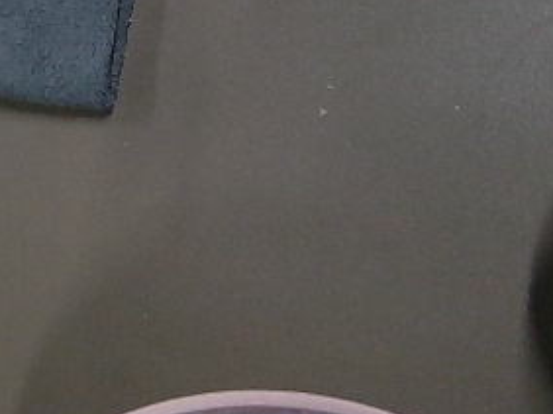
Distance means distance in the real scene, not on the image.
Please give distance of the point at <132, 301> from the point at <106, 403>. Roughly is fine. Reply in plain English.
Answer:
It comes to 0.04 m.
Say how far the point at <87, 275> is from the point at <522, 165>. Roughly is fine. Reply in plain English.
Answer:
Just about 0.16 m.
From the camera, how far is the point at <318, 248>? Roughly is fine. Reply in plain English.
Answer:
0.32 m or so.
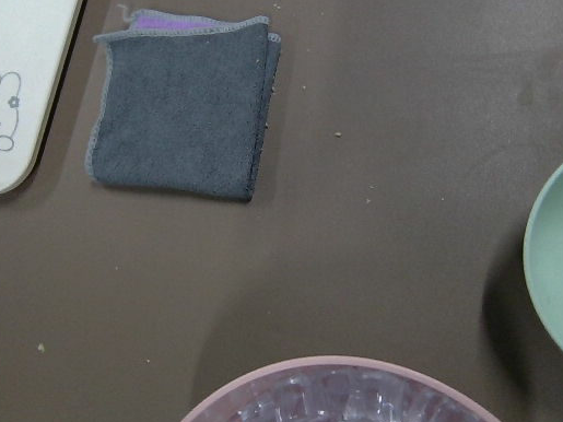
Please give distance of the point at <555, 402> from the point at <106, 210>. Roughly is fine. Reply in plain English.
Answer:
It comes to 0.32 m.
Say how far the point at <524, 282> is from the point at <189, 23>. Roughly is fine. Reply in plain English.
Answer:
Just about 0.29 m.
From the camera, how far is the point at <44, 242>? Roughly is fine. Reply in plain English.
Answer:
0.38 m or so.
